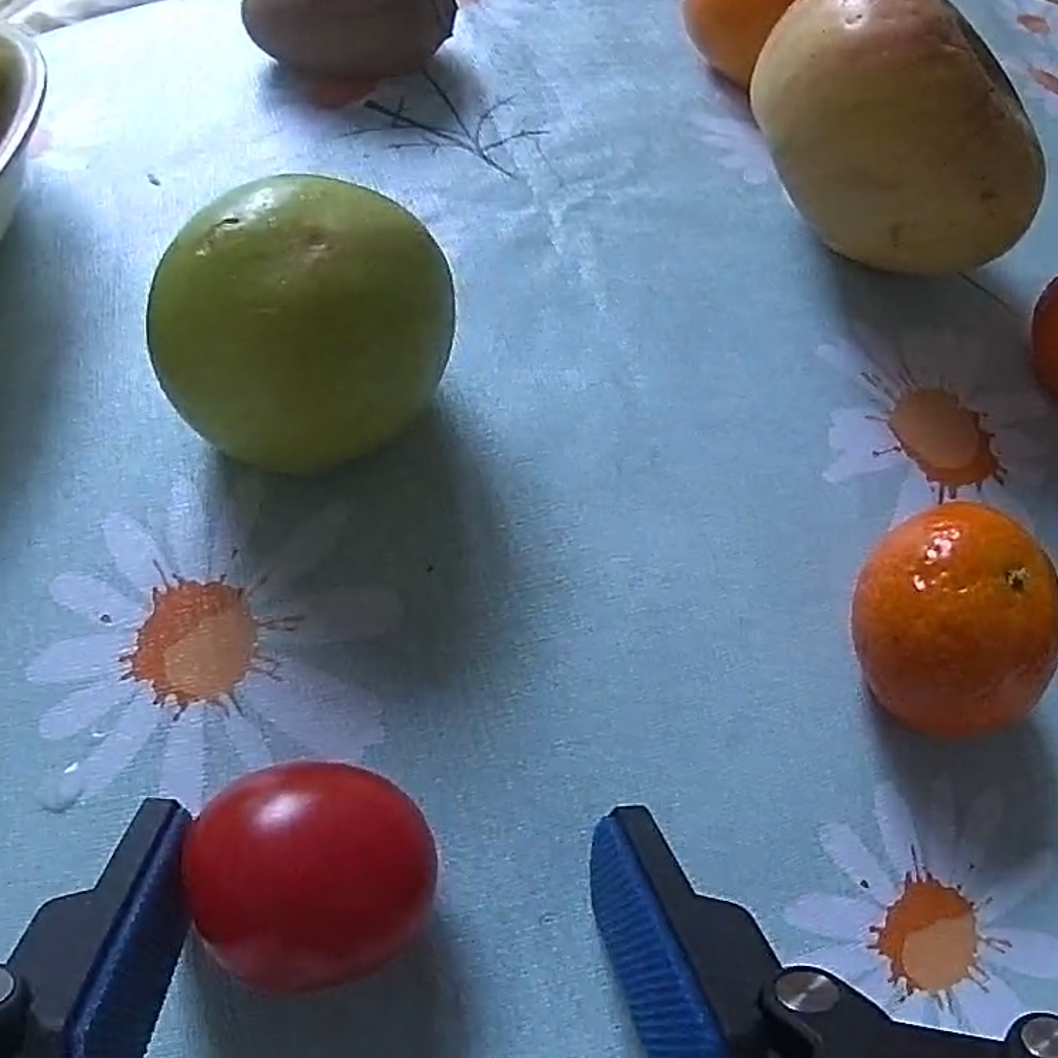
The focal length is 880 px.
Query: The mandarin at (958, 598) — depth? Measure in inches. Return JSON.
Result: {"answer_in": 4.2}
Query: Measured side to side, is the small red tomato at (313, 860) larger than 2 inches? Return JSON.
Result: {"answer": false}
